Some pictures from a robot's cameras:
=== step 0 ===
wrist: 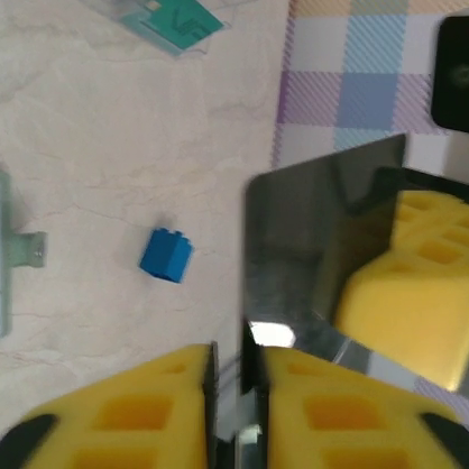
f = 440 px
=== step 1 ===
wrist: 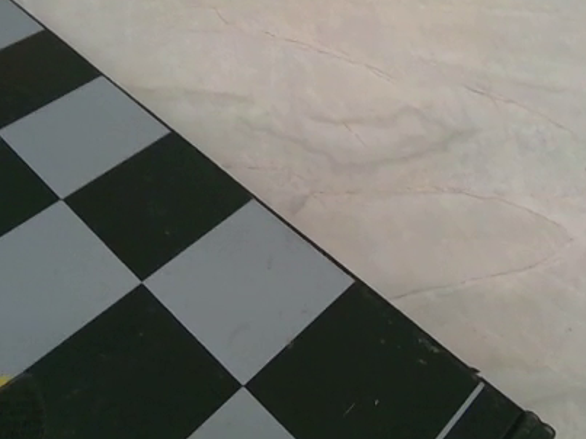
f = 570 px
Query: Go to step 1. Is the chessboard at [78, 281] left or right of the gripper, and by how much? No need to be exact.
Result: Just about 0.06m to the left.
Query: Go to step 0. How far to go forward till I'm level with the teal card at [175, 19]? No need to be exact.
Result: I'd say 0.31m.
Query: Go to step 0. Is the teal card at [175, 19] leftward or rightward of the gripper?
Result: It's left for the teal card at [175, 19].
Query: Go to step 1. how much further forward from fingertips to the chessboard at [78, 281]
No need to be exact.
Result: 0.06m from the fingertips.
